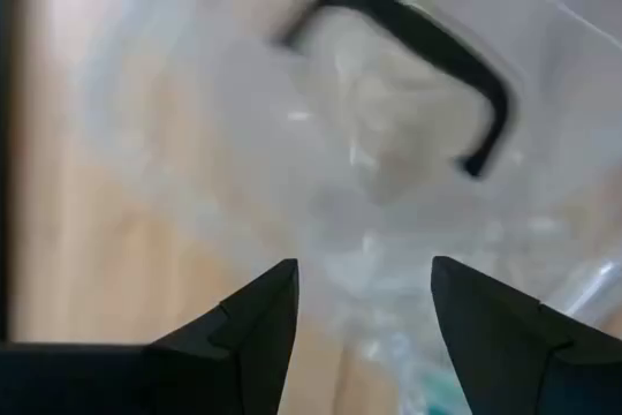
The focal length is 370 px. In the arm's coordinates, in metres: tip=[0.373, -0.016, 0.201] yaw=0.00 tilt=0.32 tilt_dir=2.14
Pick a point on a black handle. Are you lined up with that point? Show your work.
Black handle: at (425, 38)
Spot straight below the gripper: (384, 212)
Error right in the picture ≈ 0.033 m
Error up in the picture ≈ 0.141 m
Picture right, in the arm's axes = (cos(yaw), sin(yaw)) = (cos(0.00), sin(0.00)) = (1.000, 0.000)
Picture up, in the arm's axes = (-sin(yaw), cos(yaw)) = (0.000, 1.000)
Move = error right × picture right + error up × picture up = 0.033 × (1.000, 0.000) + 0.141 × (0.000, 1.000) = (0.033, 0.141) m
New position = tip + move = (0.373, -0.016) + (0.033, 0.141) = (0.406, 0.125) m
Distance to move = √(0.033² + 0.141²) = 0.145 m
Lined up (within 0.02 m)? 0.145 ≥ 0.02, so no
